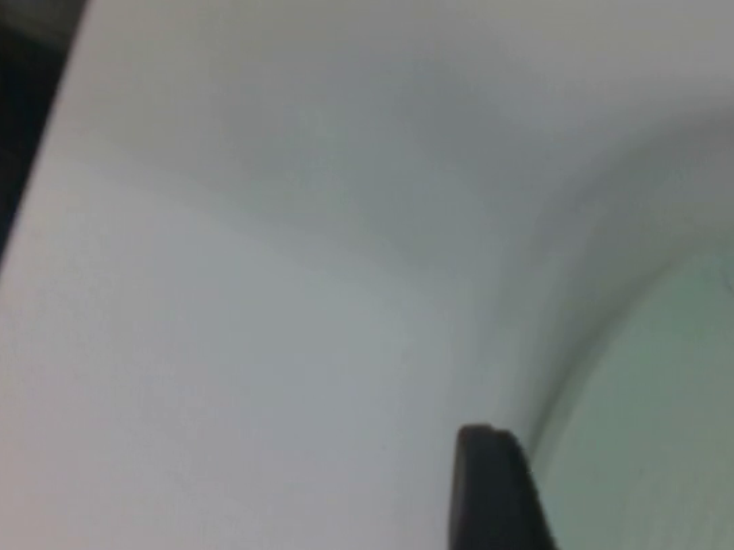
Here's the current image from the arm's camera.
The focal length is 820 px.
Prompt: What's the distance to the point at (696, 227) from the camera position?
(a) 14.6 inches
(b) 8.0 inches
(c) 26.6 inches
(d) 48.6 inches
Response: b

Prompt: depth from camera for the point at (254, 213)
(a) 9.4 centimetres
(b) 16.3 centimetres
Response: b

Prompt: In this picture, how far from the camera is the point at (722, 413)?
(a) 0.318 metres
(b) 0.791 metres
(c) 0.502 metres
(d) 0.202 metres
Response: d

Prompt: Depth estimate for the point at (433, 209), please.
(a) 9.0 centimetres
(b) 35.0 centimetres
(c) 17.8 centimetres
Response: c

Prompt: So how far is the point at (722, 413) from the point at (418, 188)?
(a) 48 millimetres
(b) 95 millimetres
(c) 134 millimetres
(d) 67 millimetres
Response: b

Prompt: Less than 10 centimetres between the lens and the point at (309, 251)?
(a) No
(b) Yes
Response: a

